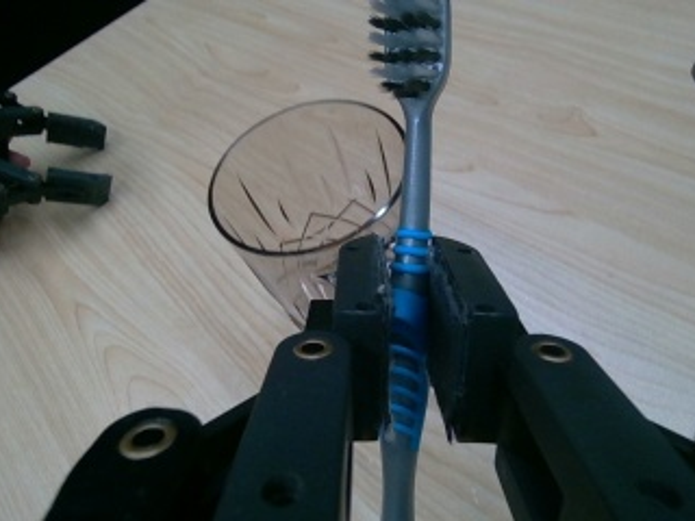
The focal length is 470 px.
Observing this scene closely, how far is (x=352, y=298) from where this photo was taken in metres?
0.082

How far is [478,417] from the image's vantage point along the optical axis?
8.0 centimetres

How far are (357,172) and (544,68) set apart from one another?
19.0 cm

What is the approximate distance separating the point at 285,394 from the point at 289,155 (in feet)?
0.527

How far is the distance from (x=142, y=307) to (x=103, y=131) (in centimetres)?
17.4

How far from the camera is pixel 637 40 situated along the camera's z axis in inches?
12.59

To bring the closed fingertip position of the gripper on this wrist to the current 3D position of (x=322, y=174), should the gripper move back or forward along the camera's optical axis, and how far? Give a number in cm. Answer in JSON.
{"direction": "forward", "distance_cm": 11.4}

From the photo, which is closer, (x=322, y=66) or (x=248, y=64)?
(x=322, y=66)

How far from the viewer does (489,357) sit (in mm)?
77

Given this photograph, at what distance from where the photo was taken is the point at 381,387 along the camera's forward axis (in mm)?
81

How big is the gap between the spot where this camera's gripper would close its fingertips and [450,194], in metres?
0.183

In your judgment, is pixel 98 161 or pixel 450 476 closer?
pixel 450 476

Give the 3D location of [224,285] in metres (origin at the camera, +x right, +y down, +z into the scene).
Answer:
(-0.072, 0.015, 0.284)

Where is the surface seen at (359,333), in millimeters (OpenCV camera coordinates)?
(2, 12, 79)

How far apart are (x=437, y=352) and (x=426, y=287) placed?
1.4 cm

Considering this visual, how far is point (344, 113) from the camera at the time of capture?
194mm

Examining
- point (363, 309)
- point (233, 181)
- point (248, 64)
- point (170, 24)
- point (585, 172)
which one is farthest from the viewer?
point (170, 24)

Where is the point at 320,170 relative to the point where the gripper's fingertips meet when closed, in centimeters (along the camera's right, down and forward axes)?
(-2.6, -4.9, 11.1)

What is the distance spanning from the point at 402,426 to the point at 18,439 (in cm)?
25.5

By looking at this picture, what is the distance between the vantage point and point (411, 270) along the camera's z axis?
9.6 cm

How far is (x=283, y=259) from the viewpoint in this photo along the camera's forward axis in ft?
0.504

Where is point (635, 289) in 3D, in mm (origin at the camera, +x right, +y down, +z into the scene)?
(139, 14, 222)

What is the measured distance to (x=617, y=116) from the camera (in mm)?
286

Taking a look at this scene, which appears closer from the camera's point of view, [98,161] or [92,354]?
[92,354]

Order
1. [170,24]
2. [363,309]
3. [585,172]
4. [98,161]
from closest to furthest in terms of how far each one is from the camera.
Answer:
1. [363,309]
2. [585,172]
3. [98,161]
4. [170,24]

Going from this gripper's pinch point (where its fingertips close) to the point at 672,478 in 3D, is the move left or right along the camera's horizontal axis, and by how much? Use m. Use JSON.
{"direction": "right", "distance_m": 0.021}

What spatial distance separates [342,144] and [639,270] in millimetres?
158
